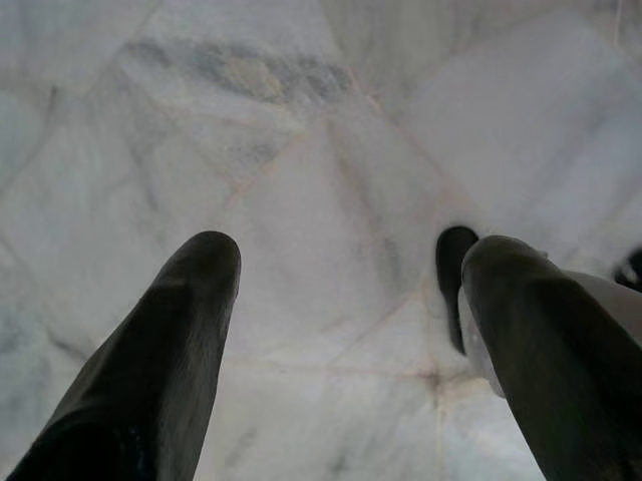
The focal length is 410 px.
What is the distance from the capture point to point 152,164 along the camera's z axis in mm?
684

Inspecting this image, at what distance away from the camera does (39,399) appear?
2.555 ft

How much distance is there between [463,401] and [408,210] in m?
0.311

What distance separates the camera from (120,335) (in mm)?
63

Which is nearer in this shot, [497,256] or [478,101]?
[497,256]

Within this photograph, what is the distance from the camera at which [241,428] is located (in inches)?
27.17

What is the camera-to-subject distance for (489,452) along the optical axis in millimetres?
630

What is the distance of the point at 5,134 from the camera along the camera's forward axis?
0.748m

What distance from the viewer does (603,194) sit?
1.921 feet

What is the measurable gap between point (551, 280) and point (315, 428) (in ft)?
2.198

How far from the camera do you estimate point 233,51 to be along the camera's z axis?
25.71 inches

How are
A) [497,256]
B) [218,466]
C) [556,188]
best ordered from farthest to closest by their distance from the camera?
[218,466]
[556,188]
[497,256]

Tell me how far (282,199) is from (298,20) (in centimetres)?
28.4

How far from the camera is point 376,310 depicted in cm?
64.1

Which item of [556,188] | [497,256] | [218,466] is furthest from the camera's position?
[218,466]

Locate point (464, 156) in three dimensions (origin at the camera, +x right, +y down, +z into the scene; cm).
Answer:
(21.3, -12.6, 60.8)

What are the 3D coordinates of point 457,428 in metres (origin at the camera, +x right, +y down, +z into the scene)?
(0.213, 0.297, 0.635)

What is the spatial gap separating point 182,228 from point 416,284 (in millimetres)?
396

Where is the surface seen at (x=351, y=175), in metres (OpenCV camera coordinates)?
(0.044, -0.101, 0.635)

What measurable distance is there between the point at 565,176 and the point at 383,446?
504 millimetres

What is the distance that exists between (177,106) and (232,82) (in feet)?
0.337

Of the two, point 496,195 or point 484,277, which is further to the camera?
point 496,195

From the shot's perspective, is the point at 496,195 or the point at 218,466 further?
the point at 218,466
